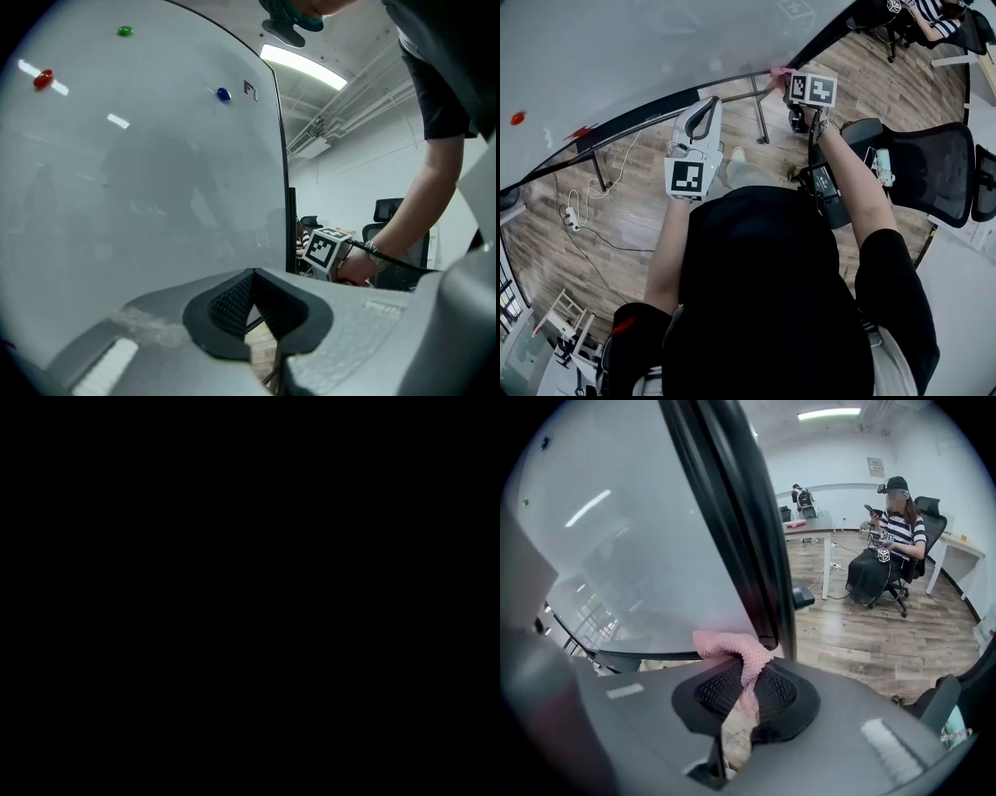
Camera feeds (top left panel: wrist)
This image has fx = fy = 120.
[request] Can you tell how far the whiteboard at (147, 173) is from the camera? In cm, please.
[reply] Close to 12.0 cm.
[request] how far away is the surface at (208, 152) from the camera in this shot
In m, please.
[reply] It's roughly 0.182 m from the lens.
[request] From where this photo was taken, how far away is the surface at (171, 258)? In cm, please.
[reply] 12.7 cm from the camera.
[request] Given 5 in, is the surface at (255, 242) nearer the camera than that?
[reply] No.
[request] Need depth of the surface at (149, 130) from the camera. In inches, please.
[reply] Somewhere near 4.8 in.
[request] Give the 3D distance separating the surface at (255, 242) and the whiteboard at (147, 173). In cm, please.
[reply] Straight line: 20.8 cm.
